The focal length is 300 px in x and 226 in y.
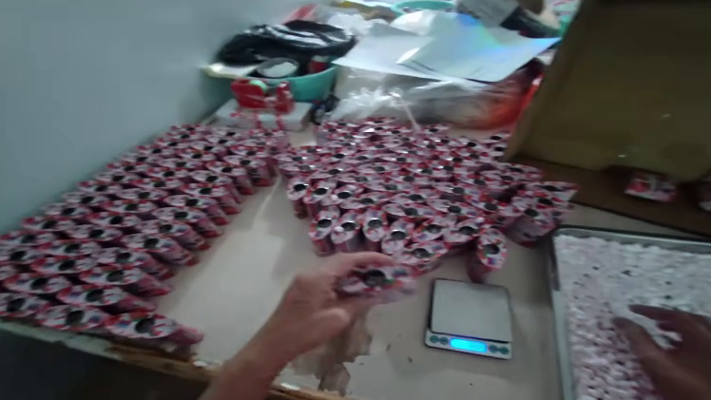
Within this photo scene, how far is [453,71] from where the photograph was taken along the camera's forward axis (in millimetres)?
872

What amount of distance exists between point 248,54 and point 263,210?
2.004 ft

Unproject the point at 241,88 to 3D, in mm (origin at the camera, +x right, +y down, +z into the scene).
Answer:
(-274, -344, 800)

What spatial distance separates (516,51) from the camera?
911mm

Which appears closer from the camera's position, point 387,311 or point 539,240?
point 387,311

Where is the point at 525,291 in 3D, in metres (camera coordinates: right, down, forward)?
(0.256, 0.184, 0.415)

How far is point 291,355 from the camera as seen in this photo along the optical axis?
8.45 inches

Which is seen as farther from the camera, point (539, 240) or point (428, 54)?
point (428, 54)

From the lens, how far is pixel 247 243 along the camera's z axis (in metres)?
0.512

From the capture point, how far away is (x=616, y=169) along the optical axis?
0.627 metres

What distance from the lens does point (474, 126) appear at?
82.9 centimetres

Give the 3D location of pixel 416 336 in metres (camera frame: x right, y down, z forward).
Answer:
(0.081, 0.239, 0.353)

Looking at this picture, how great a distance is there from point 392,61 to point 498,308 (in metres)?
0.843

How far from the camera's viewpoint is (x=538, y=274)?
0.442 metres

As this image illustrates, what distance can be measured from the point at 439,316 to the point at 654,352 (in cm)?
21.8

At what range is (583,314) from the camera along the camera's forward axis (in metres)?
0.359

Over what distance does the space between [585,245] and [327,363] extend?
457 millimetres

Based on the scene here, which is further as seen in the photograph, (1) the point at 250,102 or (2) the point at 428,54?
(2) the point at 428,54

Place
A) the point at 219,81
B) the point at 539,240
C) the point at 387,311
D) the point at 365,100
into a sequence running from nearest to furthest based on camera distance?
1. the point at 387,311
2. the point at 539,240
3. the point at 365,100
4. the point at 219,81

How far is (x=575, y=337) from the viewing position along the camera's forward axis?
1.088ft

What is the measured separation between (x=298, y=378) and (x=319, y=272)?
214mm

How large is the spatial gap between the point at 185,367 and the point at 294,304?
260mm

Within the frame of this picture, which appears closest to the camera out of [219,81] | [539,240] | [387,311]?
[387,311]
